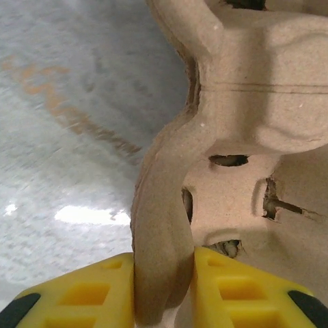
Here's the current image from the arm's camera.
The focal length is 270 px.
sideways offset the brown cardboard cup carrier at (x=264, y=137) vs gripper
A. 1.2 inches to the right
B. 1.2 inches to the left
A
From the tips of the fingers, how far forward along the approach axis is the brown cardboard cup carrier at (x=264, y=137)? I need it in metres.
0.006 metres
